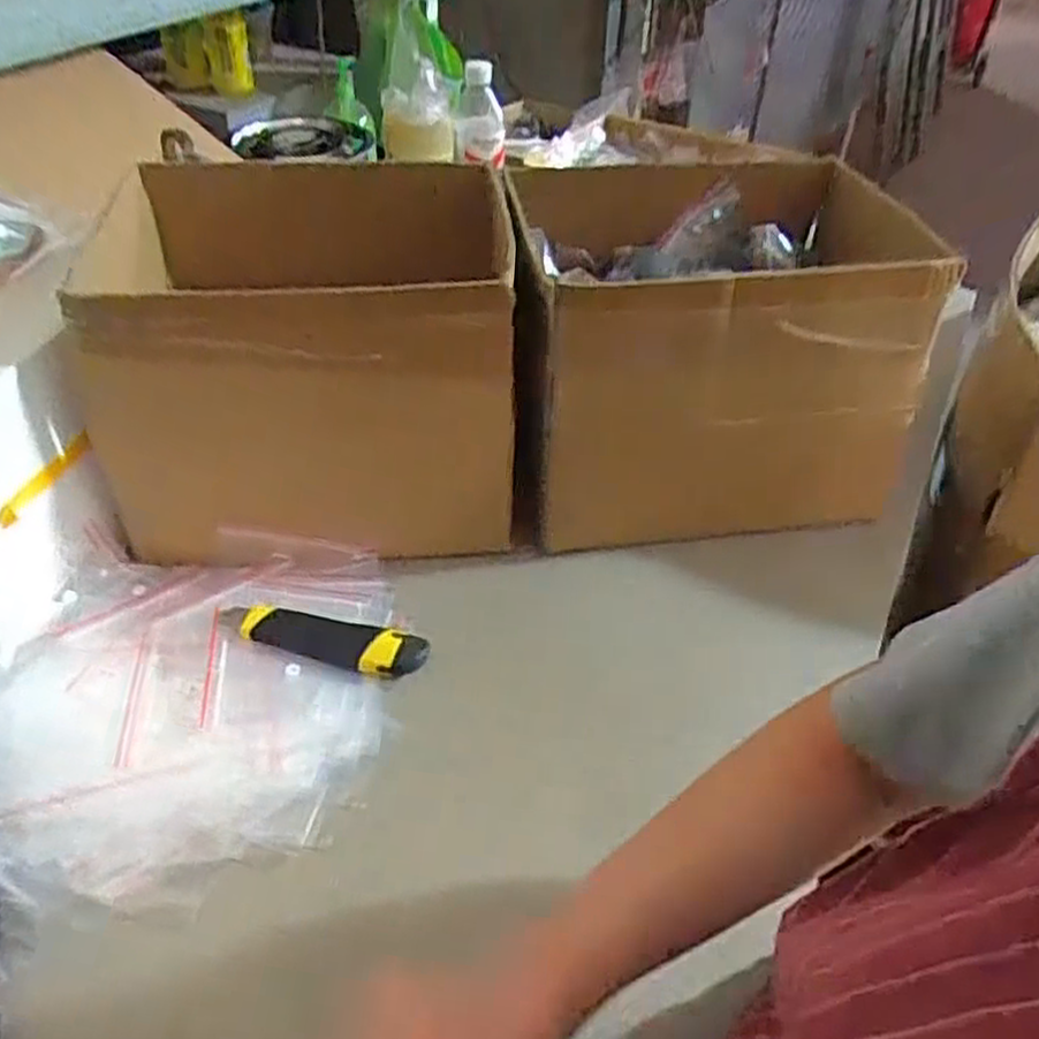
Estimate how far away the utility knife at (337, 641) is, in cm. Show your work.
Edge pixels: (220, 621), (426, 660)
Real size parallel to the image plane ≈ 15.7 cm
Apparent size = √((426 − 220)² + (660 − 621)²) = 210 px
Focal length ≈ 870 px
Depth = focal length × real size / apparent size = 870 × 15.7 / 210 = 65.0 cm
